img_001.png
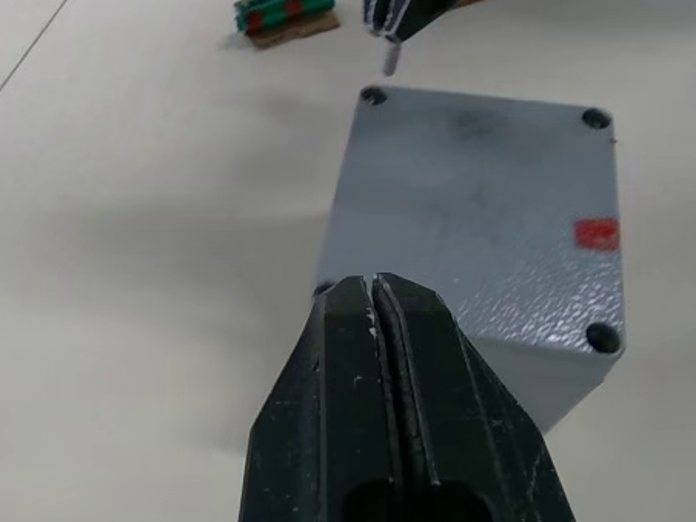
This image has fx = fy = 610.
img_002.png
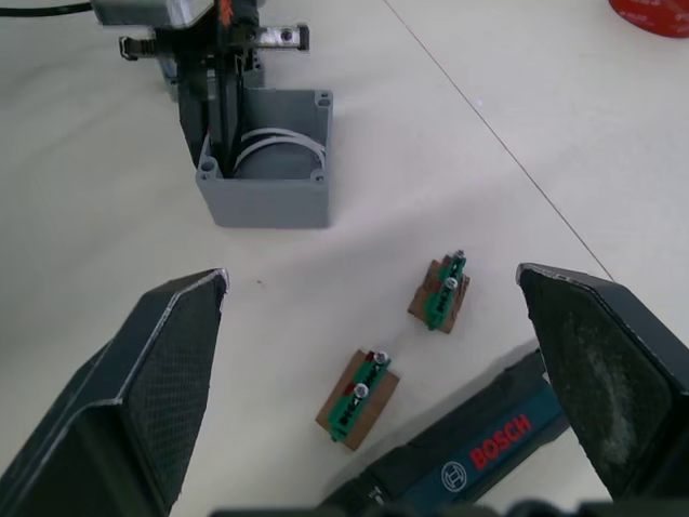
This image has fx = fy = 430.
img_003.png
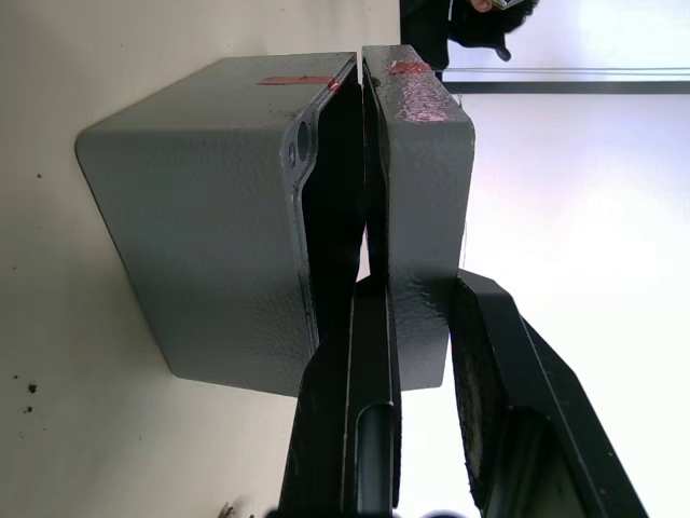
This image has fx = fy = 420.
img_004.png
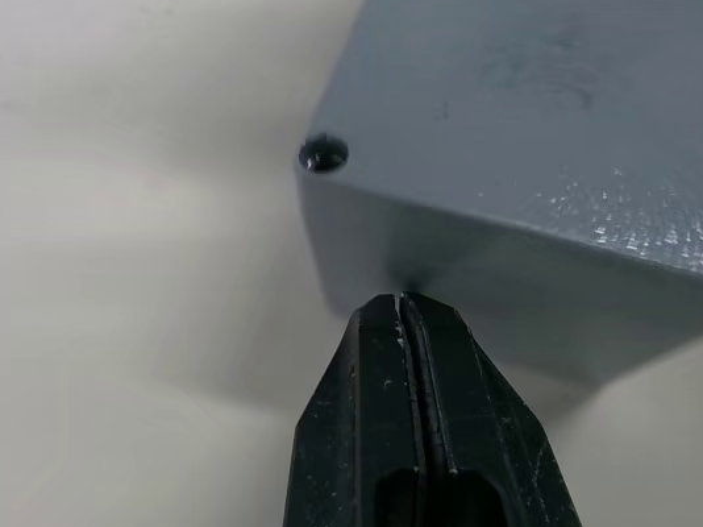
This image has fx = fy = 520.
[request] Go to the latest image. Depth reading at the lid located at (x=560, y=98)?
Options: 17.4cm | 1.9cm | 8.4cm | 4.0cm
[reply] 8.4cm
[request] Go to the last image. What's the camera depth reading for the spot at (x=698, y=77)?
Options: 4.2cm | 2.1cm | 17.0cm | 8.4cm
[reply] 8.4cm
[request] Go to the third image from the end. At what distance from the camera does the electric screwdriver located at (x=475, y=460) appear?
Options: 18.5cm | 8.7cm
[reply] 18.5cm
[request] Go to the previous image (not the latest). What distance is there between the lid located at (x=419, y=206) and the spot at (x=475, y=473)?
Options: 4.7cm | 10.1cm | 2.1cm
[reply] 4.7cm
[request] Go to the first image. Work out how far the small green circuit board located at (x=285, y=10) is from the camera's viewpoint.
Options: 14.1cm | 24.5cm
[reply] 24.5cm
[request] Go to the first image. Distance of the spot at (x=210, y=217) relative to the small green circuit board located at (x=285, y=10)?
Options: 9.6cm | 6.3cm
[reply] 9.6cm
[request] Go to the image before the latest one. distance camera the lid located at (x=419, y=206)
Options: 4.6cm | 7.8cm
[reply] 7.8cm
